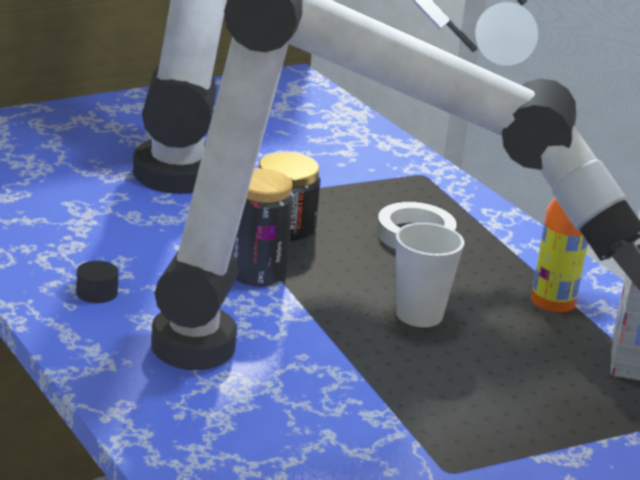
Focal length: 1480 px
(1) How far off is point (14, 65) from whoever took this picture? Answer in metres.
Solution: 2.28 m
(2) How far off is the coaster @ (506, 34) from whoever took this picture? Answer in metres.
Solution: 2.03 m
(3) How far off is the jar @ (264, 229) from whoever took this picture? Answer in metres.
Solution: 1.83 m
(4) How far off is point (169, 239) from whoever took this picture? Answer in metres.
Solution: 1.97 m
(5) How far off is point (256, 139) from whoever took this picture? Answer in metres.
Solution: 1.58 m
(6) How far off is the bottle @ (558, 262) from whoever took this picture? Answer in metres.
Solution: 1.85 m
